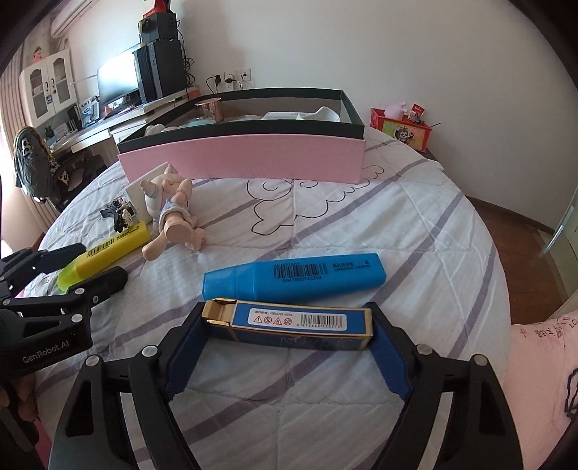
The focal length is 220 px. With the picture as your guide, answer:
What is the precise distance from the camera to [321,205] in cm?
17.9

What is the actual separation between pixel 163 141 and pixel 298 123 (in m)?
0.143

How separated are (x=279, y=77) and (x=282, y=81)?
0.039m

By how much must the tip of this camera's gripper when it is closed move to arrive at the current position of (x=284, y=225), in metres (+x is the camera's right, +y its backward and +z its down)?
(-0.002, -0.036, -0.053)

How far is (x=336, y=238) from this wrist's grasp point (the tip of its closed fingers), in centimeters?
6.1

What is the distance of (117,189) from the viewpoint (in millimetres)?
226

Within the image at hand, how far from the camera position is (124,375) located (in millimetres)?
56

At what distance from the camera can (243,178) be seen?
0.216m

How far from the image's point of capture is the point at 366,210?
171 millimetres

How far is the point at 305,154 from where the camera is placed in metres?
0.189

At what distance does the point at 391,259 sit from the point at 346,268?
4.0cm

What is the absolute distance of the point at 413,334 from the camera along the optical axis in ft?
0.333

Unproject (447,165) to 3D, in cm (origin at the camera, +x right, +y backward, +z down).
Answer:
(118.4, -122.5, -60.3)

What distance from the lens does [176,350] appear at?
0.235 ft

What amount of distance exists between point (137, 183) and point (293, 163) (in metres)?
0.144

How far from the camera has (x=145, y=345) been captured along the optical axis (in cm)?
10.1

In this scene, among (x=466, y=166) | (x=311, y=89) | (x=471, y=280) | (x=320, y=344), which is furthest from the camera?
(x=466, y=166)

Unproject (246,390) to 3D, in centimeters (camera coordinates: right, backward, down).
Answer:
(-1.8, -8.9, 6.7)

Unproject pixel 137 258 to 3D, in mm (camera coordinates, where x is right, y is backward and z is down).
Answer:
(-116, -148, 9)

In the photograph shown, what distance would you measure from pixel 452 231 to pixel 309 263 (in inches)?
5.36

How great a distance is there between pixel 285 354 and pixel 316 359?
0.015m

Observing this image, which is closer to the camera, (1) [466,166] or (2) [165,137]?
(2) [165,137]

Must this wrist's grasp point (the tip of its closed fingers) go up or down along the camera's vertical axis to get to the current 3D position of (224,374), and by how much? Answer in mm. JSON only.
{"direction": "down", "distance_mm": 26}

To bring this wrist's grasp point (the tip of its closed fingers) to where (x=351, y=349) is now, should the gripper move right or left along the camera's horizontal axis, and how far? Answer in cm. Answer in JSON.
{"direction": "right", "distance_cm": 3.2}

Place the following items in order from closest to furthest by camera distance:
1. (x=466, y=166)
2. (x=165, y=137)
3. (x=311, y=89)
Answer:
(x=165, y=137), (x=311, y=89), (x=466, y=166)

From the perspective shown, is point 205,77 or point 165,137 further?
point 205,77

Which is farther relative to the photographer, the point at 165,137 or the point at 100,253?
the point at 165,137
